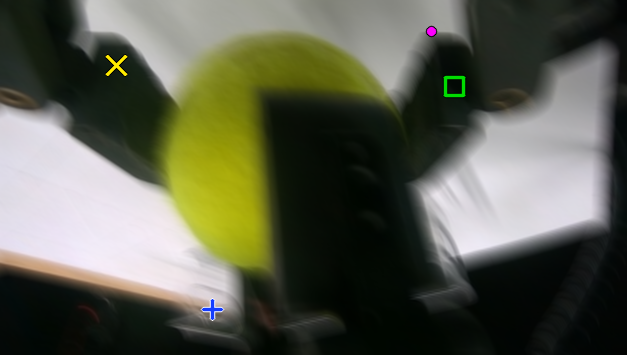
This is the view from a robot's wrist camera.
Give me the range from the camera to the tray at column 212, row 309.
~0.287 m.
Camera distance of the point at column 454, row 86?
~0.067 m.
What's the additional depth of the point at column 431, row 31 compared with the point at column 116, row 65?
~0.088 m.
